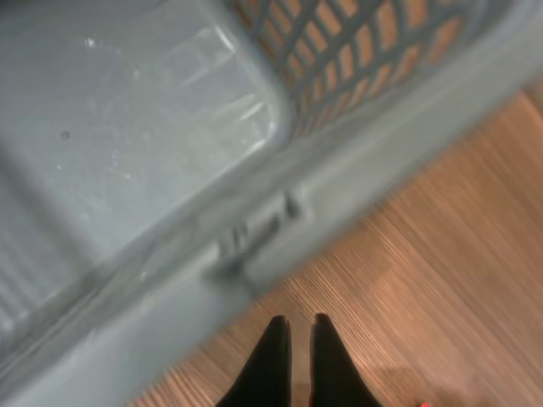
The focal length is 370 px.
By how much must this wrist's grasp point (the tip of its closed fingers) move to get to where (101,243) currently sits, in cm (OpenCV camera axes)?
(-15.5, 0.1, 23.8)

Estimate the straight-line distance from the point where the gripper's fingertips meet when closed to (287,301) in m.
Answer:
0.27

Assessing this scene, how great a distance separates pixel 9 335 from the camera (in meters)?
0.32

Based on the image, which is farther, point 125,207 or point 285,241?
point 125,207

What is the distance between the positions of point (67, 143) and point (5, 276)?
0.400 ft

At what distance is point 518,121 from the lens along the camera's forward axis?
1.379 ft

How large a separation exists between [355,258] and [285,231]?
30.7 centimetres

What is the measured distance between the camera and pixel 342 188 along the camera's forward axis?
86 millimetres

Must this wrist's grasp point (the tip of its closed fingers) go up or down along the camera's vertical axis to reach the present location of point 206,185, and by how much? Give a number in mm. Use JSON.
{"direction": "up", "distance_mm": 50}

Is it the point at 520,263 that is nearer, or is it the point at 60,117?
the point at 60,117

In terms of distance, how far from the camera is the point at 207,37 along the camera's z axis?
358mm

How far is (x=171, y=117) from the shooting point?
0.35 metres

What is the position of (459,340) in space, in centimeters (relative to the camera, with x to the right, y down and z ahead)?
(20.9, 15.3, 38.9)

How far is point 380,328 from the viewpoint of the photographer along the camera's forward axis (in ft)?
1.23

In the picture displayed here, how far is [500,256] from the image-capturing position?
15.90 inches

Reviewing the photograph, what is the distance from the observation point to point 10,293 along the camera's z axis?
1.053 feet

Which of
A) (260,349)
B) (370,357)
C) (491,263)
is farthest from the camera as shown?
(491,263)

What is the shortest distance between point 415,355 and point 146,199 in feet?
1.04

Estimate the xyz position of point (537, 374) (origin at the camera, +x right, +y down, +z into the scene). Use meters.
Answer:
(0.313, 0.202, 0.402)

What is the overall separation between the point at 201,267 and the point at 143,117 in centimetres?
29.3

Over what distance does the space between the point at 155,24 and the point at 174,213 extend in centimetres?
17.7

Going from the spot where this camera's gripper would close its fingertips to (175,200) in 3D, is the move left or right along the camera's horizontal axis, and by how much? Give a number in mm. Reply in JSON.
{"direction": "left", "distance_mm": 94}

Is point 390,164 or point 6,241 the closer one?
point 390,164

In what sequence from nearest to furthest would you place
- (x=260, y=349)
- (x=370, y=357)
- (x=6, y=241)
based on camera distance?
1. (x=260, y=349)
2. (x=6, y=241)
3. (x=370, y=357)

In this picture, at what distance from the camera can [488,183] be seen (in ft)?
1.34

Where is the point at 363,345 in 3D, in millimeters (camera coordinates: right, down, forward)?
(95, 147, 371)
